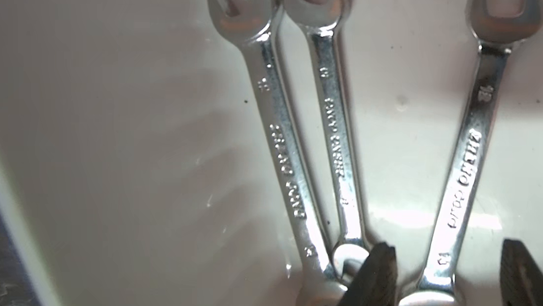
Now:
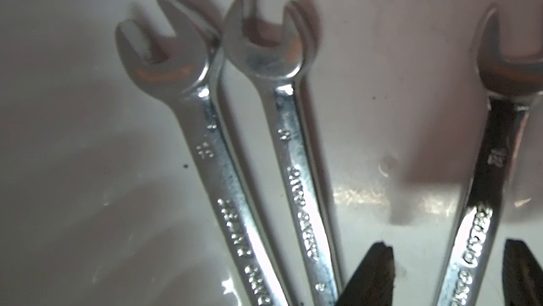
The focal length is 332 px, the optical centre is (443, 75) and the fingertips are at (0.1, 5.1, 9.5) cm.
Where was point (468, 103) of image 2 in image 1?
[464, 49]
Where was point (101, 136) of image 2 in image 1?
[188, 73]
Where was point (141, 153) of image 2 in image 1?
[214, 87]
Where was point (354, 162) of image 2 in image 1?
[375, 98]
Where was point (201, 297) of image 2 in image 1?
[251, 206]
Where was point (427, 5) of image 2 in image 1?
out of view
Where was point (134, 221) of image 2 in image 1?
[205, 139]
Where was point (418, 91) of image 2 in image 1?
[426, 40]
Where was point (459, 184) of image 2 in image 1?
[456, 115]
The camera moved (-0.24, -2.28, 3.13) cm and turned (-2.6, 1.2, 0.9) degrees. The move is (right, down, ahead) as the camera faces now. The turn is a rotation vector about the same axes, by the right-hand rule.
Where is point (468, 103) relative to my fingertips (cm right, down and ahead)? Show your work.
In image 1: (464, 49)
Lens distortion: small
Corrected for the turn = (464, 49) rotated by (2.6, -1.2, -0.9) degrees = (457, 34)
Disparity in y = 34 - 103 = -69 px
Pixels from centre = 34 - 75 = -41 px
Depth = (focal length * move down - pixels from centre * move ahead) / disparity = (332 * (-2.28) - (-41) * 3.13) / (-69) = (-756.96 - (-128.33)) / (-69) = -628.63 / (-69) = 9.1 cm
Right of the camera = (x - centre x) * depth / focal length = (468 - 443) * 9.1 / 332 = 0.7 cm
Down from the camera = (y - centre y) * depth / focal length = (103 - 75) * 9.1 / 332 = 0.8 cm
Offset = (right, down, depth) - fingertips = (0.7, 0.8, 9.1) - (0.1, 5.1, 9.5) = (0.6, -4.3, -0.4) cm
Is that point where the fingertips would close? no
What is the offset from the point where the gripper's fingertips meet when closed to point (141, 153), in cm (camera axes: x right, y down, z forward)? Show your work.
In image 1: (214, 87)
Lens distortion: small
Corrected for the turn = (214, 87) rotated by (2.6, -1.2, -0.9) degrees = (204, 76)
Disparity in y = 76 - 153 = -77 px
Pixels from centre = 76 - 75 = 1 px
Depth = (focal length * move down - pixels from centre * move ahead) / disparity = (332 * (-2.28) - 1 * 3.13) / (-77) = (-756.96 - 3.13) / (-77) = -760.09 / (-77) = 9.9 cm
Right of the camera = (x - centre x) * depth / focal length = (141 - 443) * 9.9 / 332 = -9.0 cm
Down from the camera = (y - centre y) * depth / focal length = (153 - 75) * 9.9 / 332 = 2.3 cm
Offset = (right, down, depth) - fingertips = (-9.0, 2.3, 9.9) - (0.1, 5.1, 9.5) = (-9.1, -2.8, 0.4) cm
Is that point where the fingertips would close? no
